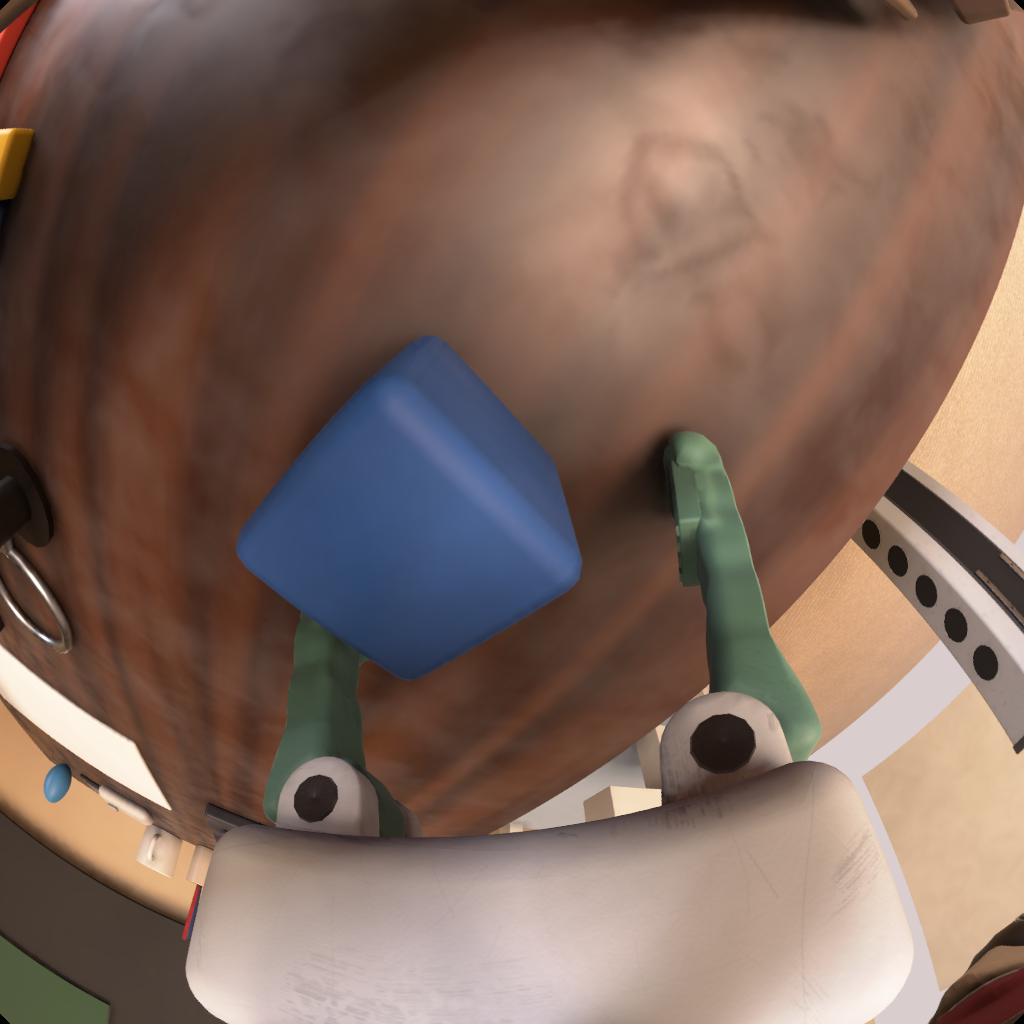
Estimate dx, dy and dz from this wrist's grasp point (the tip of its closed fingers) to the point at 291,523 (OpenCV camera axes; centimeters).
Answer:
(-3.9, 0.0, -6.5)

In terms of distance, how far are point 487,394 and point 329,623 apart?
64mm

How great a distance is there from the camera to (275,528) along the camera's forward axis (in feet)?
0.235

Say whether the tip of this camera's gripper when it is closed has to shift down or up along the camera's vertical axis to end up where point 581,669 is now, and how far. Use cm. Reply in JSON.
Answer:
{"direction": "down", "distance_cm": 6.6}

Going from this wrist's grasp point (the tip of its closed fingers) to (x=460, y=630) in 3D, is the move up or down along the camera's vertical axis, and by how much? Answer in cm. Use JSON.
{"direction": "down", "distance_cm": 2.2}

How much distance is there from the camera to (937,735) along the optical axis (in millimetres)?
2223

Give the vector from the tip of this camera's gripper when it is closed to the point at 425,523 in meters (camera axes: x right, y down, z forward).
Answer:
(-0.013, 0.000, -0.064)

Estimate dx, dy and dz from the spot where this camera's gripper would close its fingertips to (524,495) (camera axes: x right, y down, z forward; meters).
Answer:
(0.003, -0.005, -0.060)

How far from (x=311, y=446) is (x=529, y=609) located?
0.051 meters

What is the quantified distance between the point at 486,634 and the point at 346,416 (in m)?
0.051

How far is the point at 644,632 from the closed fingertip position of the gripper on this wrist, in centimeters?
8.0

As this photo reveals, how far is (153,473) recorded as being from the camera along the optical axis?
0.400ft

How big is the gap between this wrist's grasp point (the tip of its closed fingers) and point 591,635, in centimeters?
6.5

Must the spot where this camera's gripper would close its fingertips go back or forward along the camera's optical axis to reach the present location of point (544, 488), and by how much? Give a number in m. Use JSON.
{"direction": "back", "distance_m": 0.045}

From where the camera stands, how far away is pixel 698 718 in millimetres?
52

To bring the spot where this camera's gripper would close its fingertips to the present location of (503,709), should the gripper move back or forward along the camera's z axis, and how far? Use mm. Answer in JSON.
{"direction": "forward", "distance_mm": 57}

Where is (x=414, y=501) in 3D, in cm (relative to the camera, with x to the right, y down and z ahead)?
(-1.6, -0.2, 7.0)

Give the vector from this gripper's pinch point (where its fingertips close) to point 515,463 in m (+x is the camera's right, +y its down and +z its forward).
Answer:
(0.002, -0.012, -0.052)

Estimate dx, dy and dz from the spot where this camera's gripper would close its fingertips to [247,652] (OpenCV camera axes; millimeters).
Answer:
(-124, 64, 35)

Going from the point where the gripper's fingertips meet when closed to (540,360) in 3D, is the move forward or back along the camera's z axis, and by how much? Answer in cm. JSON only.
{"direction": "back", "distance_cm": 2.5}
